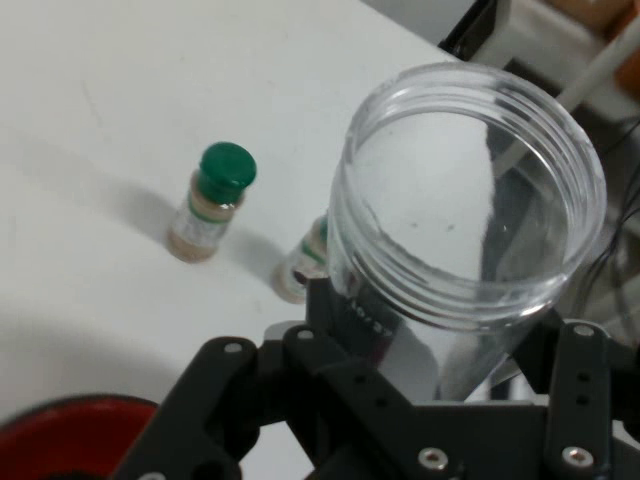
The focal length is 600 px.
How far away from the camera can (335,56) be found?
66.5 centimetres

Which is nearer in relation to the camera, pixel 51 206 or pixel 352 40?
pixel 51 206

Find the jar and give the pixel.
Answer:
(468,195)

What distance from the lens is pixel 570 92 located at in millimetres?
1109

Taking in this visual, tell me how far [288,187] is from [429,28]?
48.2cm

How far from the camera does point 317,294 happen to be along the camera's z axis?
0.591 feet

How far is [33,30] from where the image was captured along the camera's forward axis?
0.50m

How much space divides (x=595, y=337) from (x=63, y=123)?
0.43 m

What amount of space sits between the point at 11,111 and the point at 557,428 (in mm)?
456

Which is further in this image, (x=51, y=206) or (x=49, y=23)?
(x=49, y=23)

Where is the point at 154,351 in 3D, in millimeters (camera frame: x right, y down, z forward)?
(-111, 75, 406)

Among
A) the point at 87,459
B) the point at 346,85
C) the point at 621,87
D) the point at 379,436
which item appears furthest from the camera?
the point at 621,87

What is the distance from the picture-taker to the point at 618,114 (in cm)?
116.9

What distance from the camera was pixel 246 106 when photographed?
0.56 m

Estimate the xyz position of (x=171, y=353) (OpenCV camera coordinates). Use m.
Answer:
(-0.101, 0.077, 0.410)

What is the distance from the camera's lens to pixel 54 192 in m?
0.43

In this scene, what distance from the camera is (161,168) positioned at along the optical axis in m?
0.48
